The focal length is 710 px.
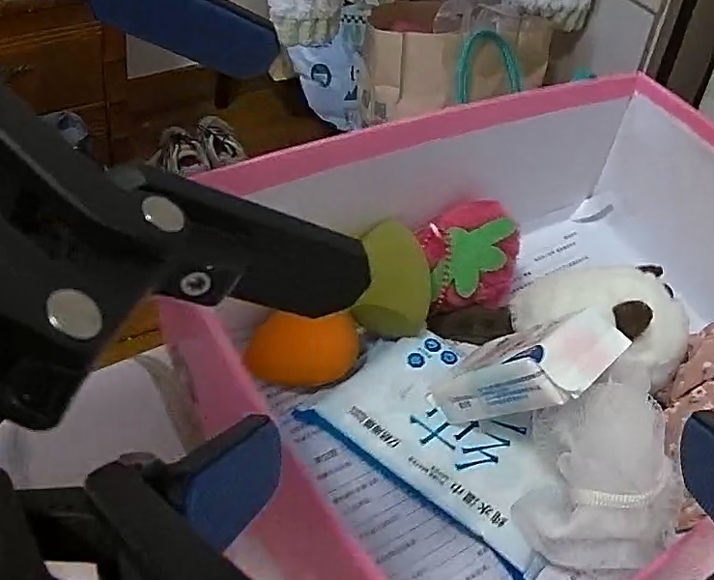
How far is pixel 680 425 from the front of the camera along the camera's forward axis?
0.925 feet

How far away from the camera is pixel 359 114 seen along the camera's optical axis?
1240 mm

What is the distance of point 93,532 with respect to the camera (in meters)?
0.084

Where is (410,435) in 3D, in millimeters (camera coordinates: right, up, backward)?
(22, -62, -303)

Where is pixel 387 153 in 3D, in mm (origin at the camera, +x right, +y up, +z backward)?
(13, 59, -309)

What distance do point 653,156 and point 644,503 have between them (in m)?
0.223

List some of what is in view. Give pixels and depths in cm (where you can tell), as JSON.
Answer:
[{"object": "orange ball", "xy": [301, 348], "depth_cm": 30.7}, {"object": "red plush strawberry", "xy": [473, 259], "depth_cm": 34.8}, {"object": "white panda plush", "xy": [604, 298]}, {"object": "olive-green egg-shaped toy", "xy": [396, 278], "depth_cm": 32.6}, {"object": "blue-printed tissue pack", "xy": [430, 438], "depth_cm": 30.3}]

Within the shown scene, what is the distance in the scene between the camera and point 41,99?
3.559 ft

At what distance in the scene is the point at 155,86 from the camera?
1.565 m

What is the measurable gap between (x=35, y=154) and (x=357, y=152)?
21.9cm

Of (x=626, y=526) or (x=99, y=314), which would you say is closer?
(x=99, y=314)

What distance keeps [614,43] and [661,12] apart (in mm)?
118

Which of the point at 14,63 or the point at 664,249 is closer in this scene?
the point at 664,249

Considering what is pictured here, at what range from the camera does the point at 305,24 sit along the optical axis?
1.027 m

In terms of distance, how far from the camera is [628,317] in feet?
0.953

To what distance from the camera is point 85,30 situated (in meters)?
1.044

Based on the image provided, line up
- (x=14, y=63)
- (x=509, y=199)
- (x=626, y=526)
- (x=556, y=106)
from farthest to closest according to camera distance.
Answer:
(x=14, y=63) → (x=509, y=199) → (x=556, y=106) → (x=626, y=526)

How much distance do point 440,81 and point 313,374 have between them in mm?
901
